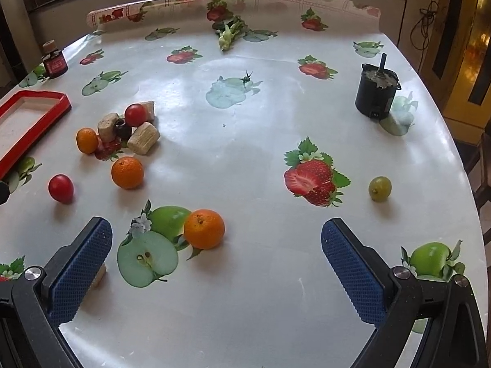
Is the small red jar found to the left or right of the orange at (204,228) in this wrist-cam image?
left
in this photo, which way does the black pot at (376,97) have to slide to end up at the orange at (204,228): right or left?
left
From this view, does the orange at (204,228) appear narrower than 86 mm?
yes
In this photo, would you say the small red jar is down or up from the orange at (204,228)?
up
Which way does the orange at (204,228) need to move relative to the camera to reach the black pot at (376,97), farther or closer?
farther
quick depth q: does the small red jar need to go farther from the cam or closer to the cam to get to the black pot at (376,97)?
closer
